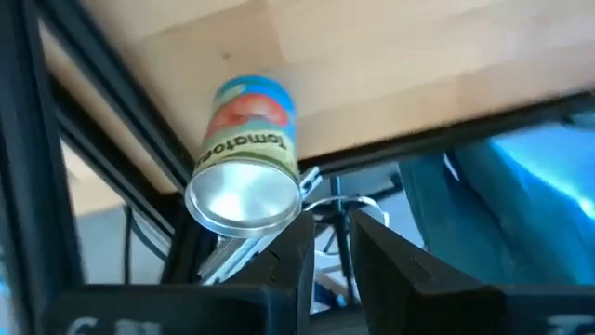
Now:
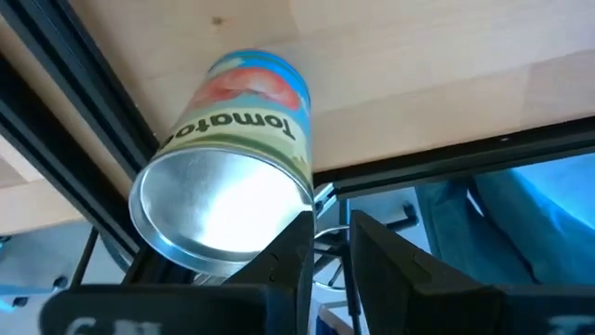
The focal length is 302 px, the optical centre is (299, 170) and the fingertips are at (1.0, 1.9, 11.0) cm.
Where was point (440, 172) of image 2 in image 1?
[411, 151]
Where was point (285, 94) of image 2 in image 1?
[278, 114]
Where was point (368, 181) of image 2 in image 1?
[349, 163]
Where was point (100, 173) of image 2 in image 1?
[137, 170]
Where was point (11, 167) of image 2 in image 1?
[71, 171]
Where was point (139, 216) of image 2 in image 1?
[191, 206]
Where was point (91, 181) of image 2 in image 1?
[132, 176]
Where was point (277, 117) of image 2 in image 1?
[275, 135]
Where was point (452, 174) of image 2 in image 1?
[422, 152]
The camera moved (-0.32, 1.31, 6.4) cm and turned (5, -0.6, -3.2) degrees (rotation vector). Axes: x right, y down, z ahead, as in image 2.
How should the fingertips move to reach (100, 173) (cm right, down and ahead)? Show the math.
Match in image 1: (137, 170)
Lens distortion: small
With the camera's turn undone = (137, 170) rotated by (-5, 0.6, 3.2) degrees = (140, 187)
Shift in x = 140 - 100 = 40 px
Pixels from centre = 140 - 299 = -159 px
Depth = (focal length * move right - pixels from centre * move ahead) / shift = (302 * (-0.32) - (-159) * 6.4) / 40 = (-96.64 - (-1017.6)) / 40 = 920.96 / 40 = 23.0 cm
Right of the camera: about -15.3 cm
Down from the camera: about 0.3 cm
From the fingertips = (right, down, depth) - fingertips = (-15.3, 0.3, 23.0) - (1.0, 1.9, 11.0) = (-16.3, -1.6, 12.0) cm
Is that point where the fingertips would close? no
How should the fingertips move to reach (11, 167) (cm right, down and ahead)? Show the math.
Match in image 1: (71, 171)
Lens distortion: small
With the camera's turn undone = (71, 171) rotated by (-5, 0.6, 3.2) degrees = (75, 185)
Shift in x = 75 - 11 = 64 px
Pixels from centre = 75 - 299 = -224 px
Depth = (focal length * move right - pixels from centre * move ahead) / shift = (302 * (-0.32) - (-224) * 6.4) / 64 = (-96.64 - (-1433.6)) / 64 = 1336.96 / 64 = 20.9 cm
Right of the camera: about -20.2 cm
Down from the camera: about -0.2 cm
From the fingertips = (right, down, depth) - fingertips = (-20.2, -0.2, 20.9) - (1.0, 1.9, 11.0) = (-21.2, -2.1, 9.9) cm
Is that point where the fingertips would close? no
